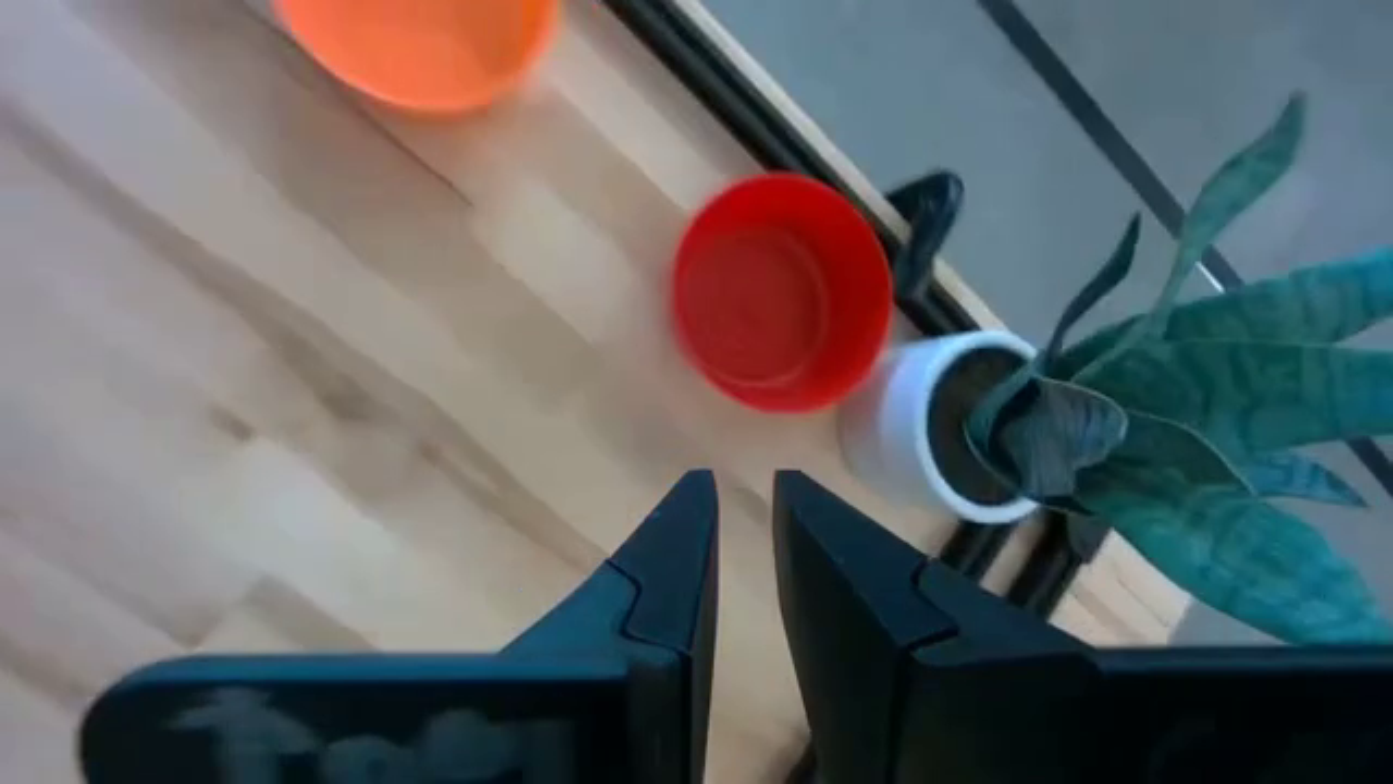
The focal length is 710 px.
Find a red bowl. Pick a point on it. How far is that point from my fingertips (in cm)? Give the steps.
Where the fingertips would meet: at (762, 510), depth ≈ 10.9 cm
Red bowl: at (780, 279), depth ≈ 39.5 cm
Forward = object depth - fingertip depth = 39.5 - 10.9 = 28.6 cm
Right of the fingertips ≈ 3.7 cm
Down from the fingertips ≈ -7.9 cm
Total distance = √(forward² + right² + down²) = √(28.6² + 3.7² + (-7.9)²) = 29.9 cm
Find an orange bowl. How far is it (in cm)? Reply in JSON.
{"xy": [432, 55], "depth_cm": 34.2}
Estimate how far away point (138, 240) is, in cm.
30.7
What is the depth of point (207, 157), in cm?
31.6
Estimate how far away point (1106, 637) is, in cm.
45.6
